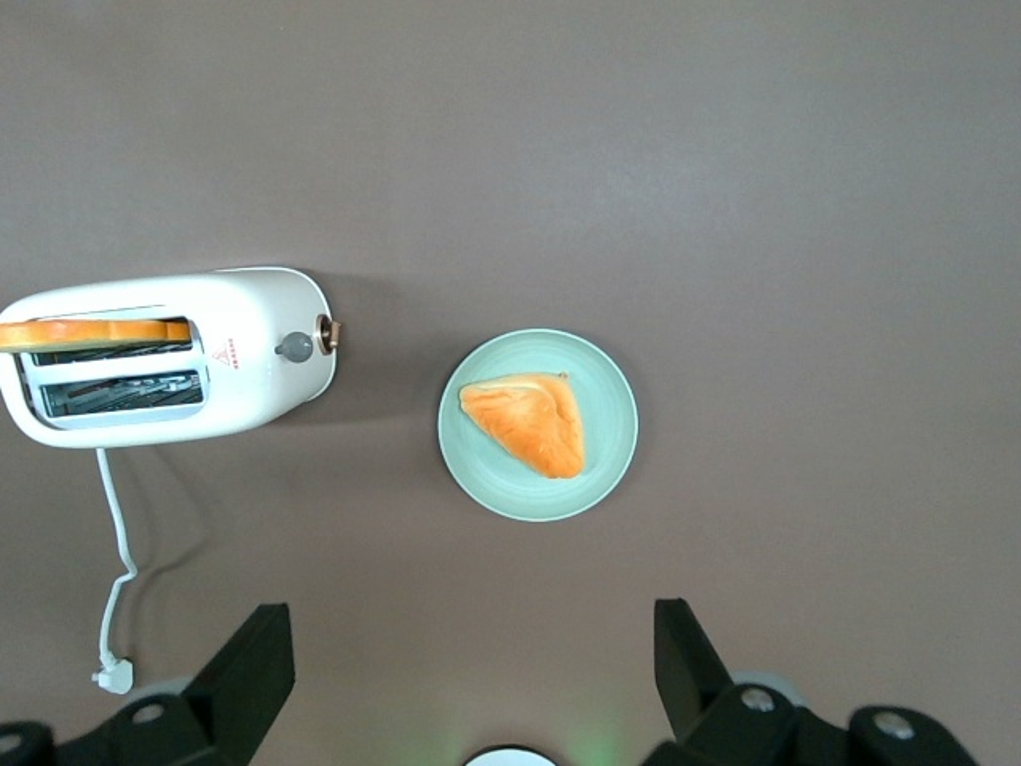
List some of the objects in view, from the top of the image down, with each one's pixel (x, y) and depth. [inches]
bread slice: [40, 335]; 15.7 in
white toaster: [262, 343]; 18.6 in
triangular bread pastry: [536, 418]; 23.7 in
light green plate: [476, 461]; 25.3 in

